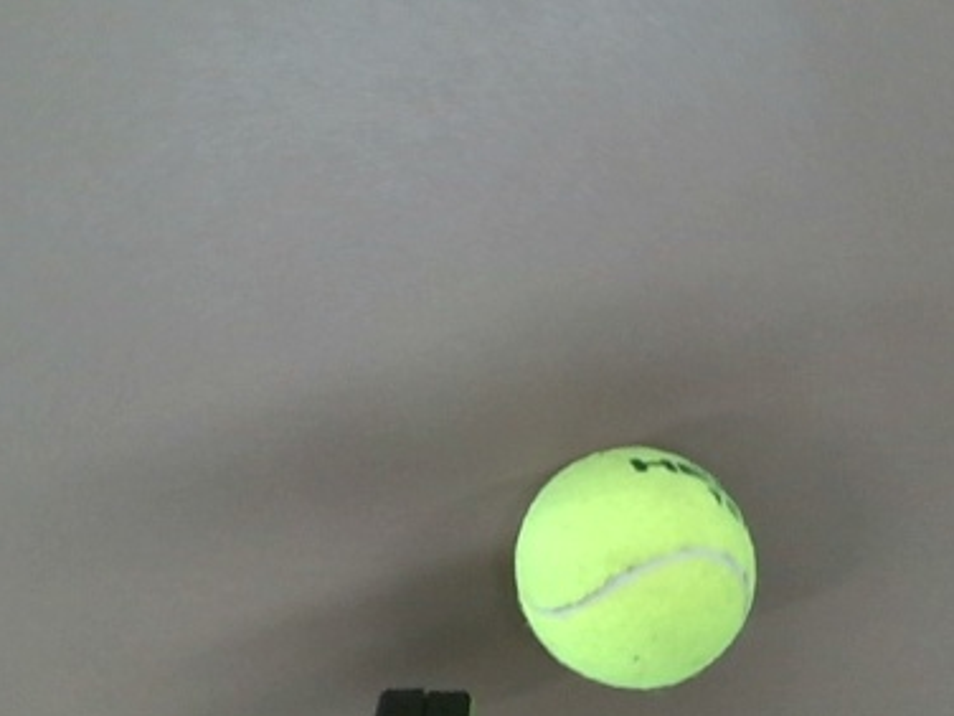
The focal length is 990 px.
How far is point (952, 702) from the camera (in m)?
0.31
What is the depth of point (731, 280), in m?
0.29
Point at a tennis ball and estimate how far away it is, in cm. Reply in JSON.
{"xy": [638, 577], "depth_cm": 25.1}
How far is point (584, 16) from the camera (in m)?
0.28
